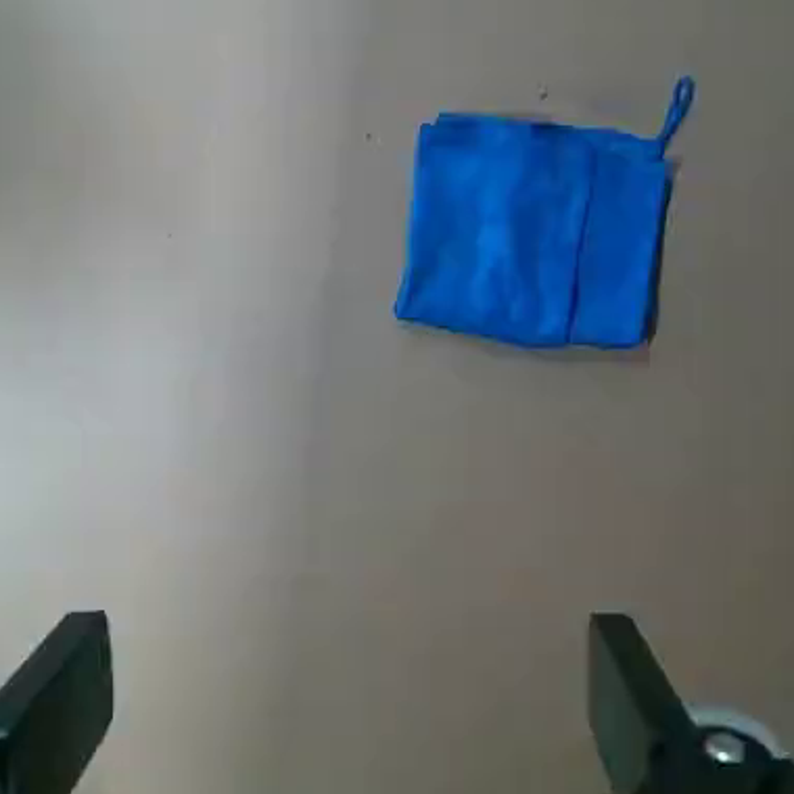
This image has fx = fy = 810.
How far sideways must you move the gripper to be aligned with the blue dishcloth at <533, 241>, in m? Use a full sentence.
The lateral move that lines the hand up with the blue dishcloth at <533, 241> is 0.099 m right.
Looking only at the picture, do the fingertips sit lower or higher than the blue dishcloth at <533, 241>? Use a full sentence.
In the picture, the fingertips appear lower than the blue dishcloth at <533, 241>.
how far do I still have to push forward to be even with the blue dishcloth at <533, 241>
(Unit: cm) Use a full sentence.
Along the tool axis, the blue dishcloth at <533, 241> sits beyond the tool tip by 41.4 cm.
